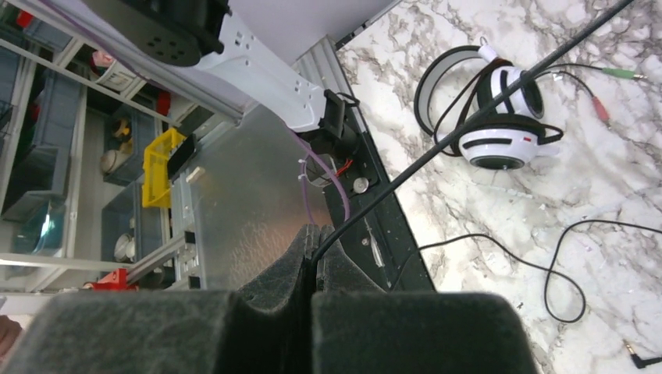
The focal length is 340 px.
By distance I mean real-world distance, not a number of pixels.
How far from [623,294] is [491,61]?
12.83 inches

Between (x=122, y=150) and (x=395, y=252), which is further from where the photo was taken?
(x=122, y=150)

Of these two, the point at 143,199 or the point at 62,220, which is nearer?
the point at 62,220

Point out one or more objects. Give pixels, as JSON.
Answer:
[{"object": "black cord", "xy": [449, 139]}]

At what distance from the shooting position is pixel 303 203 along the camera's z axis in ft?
2.208

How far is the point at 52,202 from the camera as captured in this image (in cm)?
174.1

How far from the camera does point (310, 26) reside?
73.4 cm

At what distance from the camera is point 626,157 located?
0.410 metres

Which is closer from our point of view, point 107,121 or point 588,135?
point 588,135

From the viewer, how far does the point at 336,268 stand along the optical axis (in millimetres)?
93

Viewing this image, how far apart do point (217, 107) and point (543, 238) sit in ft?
2.359

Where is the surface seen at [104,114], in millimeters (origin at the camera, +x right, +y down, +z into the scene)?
(-1883, -617, 2762)

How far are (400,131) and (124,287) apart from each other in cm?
84.1

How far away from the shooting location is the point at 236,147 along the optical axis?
841 millimetres

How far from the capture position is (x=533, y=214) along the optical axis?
44.9 cm

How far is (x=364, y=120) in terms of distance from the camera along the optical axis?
2.124 ft

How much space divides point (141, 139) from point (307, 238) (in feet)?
9.207

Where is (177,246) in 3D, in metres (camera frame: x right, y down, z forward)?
(-0.382, 0.142, 0.830)
